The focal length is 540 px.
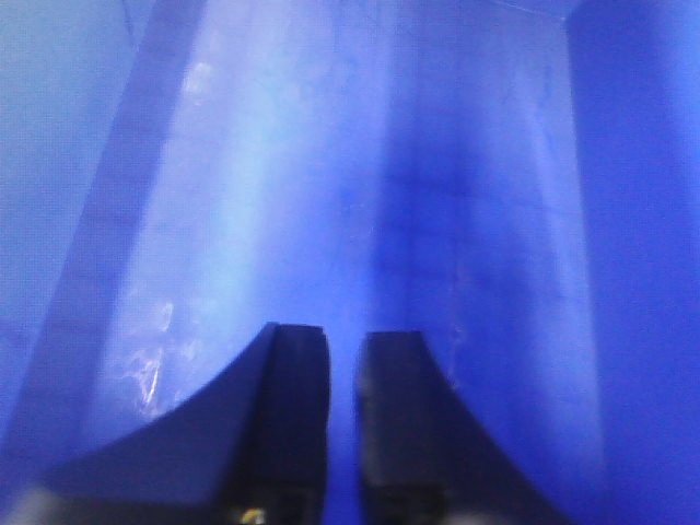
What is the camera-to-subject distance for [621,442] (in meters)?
0.29

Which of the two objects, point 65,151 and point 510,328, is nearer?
point 65,151

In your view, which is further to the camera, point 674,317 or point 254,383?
point 674,317

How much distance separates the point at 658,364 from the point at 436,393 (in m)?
0.25

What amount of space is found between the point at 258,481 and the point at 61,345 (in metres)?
0.24

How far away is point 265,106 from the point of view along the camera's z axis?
1.168ft

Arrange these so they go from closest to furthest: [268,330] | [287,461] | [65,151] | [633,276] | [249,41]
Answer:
[287,461]
[268,330]
[65,151]
[633,276]
[249,41]

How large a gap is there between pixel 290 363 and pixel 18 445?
0.729 feet

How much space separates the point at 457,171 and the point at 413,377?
0.29 meters

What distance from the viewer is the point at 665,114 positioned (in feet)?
1.03

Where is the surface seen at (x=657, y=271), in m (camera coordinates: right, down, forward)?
(0.174, 0.018, 0.295)

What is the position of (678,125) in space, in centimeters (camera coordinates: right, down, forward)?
(19.1, -6.3, 30.3)

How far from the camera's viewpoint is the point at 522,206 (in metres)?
0.36

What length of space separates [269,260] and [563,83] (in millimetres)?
273

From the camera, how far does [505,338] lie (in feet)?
1.05

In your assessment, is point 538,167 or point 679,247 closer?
point 679,247

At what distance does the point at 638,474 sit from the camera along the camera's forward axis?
0.913ft

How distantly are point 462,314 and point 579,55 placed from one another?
236mm

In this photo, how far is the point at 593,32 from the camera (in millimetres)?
404

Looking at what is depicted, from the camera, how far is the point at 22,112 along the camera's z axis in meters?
0.23

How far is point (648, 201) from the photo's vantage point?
0.31 metres

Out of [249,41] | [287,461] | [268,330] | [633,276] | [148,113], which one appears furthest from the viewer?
[249,41]

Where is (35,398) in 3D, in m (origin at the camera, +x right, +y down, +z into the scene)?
(-0.143, 0.077, 0.259)
